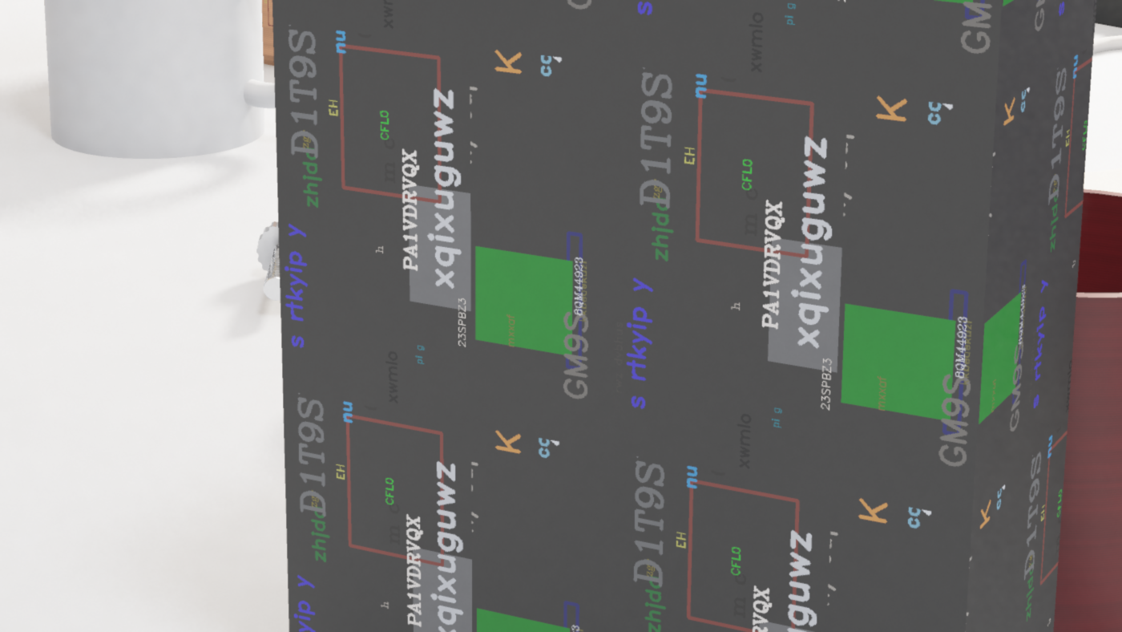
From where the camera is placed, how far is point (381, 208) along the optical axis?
0.568m

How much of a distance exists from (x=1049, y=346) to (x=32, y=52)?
741 mm

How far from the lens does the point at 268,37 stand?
1177mm

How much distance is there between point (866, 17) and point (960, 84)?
0.070ft

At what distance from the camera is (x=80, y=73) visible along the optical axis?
3.404ft

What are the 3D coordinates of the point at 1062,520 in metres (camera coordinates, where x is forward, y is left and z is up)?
(0.605, -0.110, -0.045)

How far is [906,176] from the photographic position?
513mm

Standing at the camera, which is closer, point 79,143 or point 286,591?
point 286,591

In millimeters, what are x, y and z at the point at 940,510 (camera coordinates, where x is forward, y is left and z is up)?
(529, -73, -37)

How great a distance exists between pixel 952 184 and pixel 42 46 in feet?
2.552

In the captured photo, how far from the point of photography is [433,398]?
575 mm

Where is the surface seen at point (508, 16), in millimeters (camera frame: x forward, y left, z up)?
(542, 10, 59)

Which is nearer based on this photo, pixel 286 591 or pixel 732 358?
pixel 732 358

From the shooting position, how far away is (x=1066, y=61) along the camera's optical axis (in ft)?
1.766

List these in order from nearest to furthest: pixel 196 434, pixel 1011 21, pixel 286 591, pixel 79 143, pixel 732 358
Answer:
pixel 1011 21 → pixel 732 358 → pixel 286 591 → pixel 196 434 → pixel 79 143

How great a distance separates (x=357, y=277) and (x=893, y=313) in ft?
0.390

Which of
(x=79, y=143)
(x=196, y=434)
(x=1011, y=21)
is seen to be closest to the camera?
(x=1011, y=21)

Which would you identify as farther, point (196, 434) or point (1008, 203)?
point (196, 434)

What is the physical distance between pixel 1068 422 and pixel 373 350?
0.150 meters

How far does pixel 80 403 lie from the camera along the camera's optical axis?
78.7 cm

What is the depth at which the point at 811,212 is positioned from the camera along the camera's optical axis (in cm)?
52.4

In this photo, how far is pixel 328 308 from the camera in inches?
22.89

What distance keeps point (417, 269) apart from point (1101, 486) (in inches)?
6.23
